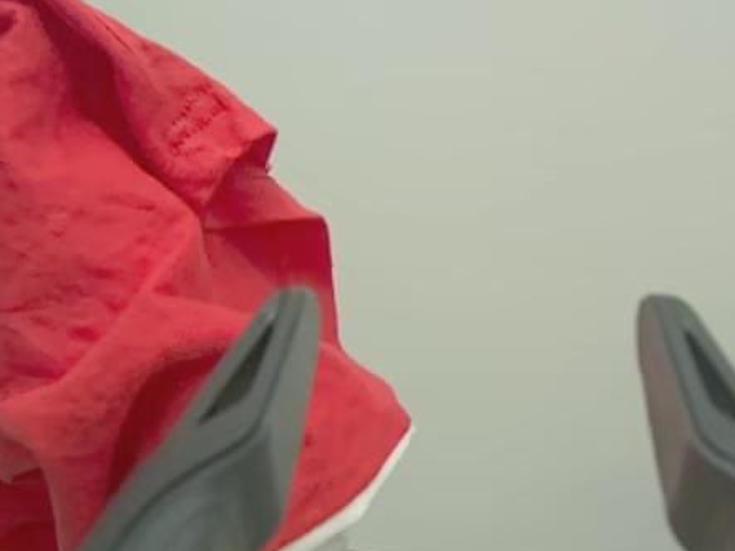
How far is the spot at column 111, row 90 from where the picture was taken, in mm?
176 mm
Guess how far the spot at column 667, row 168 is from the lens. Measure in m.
0.653 m
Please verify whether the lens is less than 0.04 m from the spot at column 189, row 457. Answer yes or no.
No
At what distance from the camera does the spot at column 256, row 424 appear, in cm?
8.9 cm
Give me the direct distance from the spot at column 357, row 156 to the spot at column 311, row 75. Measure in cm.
8.4 cm
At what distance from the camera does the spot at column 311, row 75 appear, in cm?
75.5 cm
